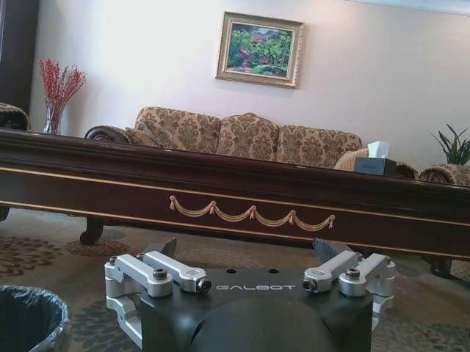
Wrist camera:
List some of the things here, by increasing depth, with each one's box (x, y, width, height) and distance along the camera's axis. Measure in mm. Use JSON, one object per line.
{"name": "black trash can", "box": [0, 286, 71, 66], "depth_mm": 410}
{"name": "brown floral carpet", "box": [0, 210, 470, 142], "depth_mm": 1139}
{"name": "tissue box", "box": [355, 158, 42, 19], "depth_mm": 1143}
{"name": "brown patterned sofa", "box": [419, 164, 51, 118], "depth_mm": 1670}
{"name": "brown patterned cushion", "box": [126, 128, 36, 19], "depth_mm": 2020}
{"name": "brown patterned cushion", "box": [334, 148, 35, 24], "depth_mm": 2303}
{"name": "brown patterned cushion", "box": [135, 107, 85, 46], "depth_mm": 2501}
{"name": "brown patterned cushion", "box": [276, 125, 86, 43], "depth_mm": 2524}
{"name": "brown patterned cushion", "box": [217, 113, 61, 48], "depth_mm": 2547}
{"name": "brown patterned sofa", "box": [85, 107, 278, 61], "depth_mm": 2548}
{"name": "green potted plant", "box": [433, 124, 37, 41], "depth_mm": 2601}
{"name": "glass vase", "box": [43, 104, 21, 31], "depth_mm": 2634}
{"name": "red branch bouquet", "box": [40, 59, 46, 75], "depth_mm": 2664}
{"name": "framed landscape painting", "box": [217, 12, 87, 76], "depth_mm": 2818}

